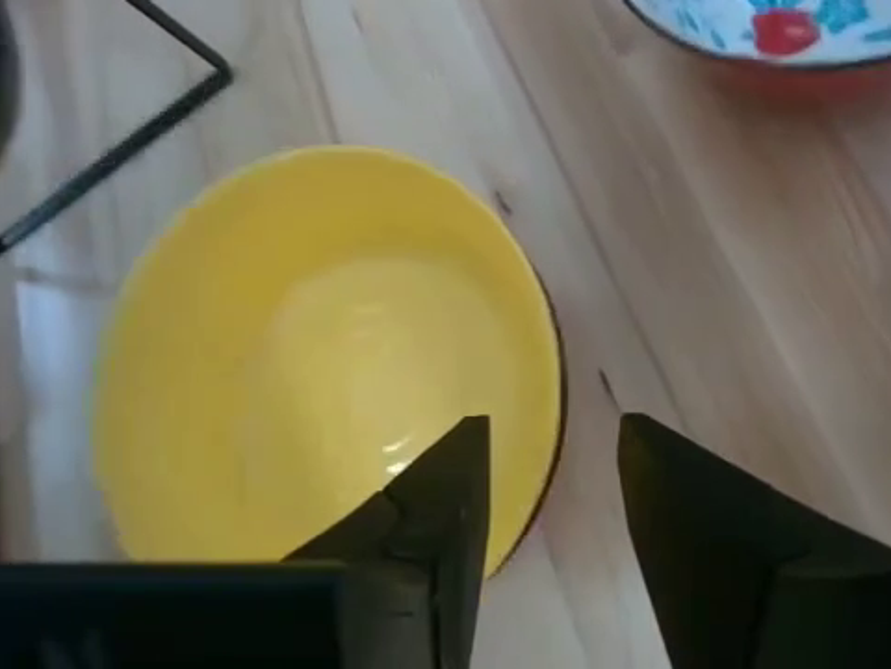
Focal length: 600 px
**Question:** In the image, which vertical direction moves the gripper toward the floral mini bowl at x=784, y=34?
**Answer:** up

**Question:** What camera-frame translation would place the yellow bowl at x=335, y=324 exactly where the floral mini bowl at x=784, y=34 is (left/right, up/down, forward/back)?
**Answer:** 13.7cm right, 8.7cm up, 0.6cm back

